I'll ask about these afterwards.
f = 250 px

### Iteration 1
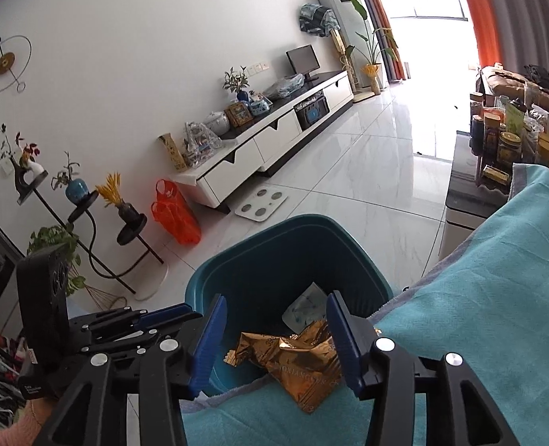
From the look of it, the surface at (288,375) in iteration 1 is 11.4 cm from the camera.
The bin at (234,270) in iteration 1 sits 32.1 cm from the camera.

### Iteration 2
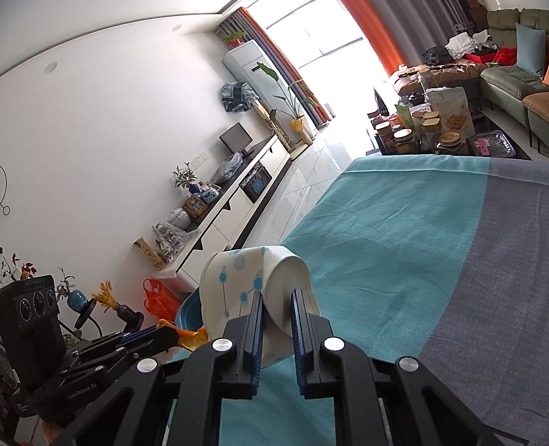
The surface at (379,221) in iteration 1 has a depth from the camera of 115.5 cm.
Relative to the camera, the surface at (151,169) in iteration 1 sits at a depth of 152.5 cm.
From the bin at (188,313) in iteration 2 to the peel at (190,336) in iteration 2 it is 29.9 cm.
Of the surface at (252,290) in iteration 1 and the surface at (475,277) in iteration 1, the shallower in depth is the surface at (475,277) in iteration 1.
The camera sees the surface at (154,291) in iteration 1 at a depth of 138.4 cm.
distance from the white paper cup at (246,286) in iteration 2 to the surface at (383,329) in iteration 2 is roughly 10.7 cm
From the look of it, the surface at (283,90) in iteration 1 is 197.5 cm from the camera.
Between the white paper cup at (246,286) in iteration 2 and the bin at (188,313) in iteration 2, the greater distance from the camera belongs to the bin.
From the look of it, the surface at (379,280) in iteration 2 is 19.0 cm from the camera.
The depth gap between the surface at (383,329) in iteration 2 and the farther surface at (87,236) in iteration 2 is 128.0 cm.
